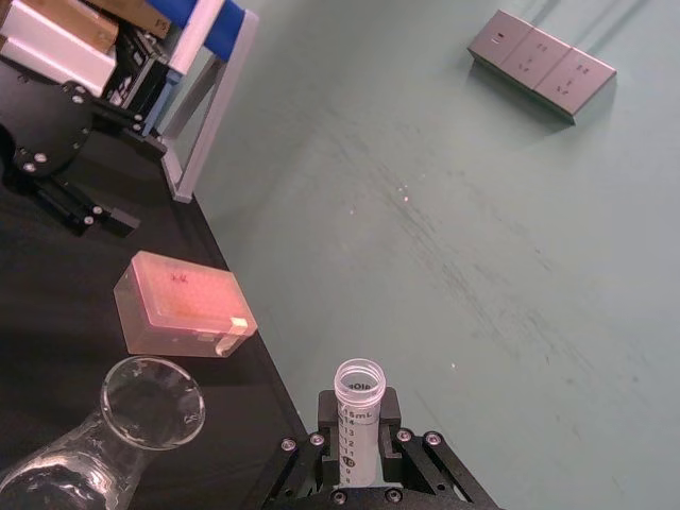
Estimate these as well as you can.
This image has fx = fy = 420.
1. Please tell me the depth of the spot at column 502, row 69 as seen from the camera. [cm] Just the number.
74.5
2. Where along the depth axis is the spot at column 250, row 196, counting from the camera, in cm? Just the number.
114.1
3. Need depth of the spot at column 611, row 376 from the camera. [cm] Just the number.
58.9
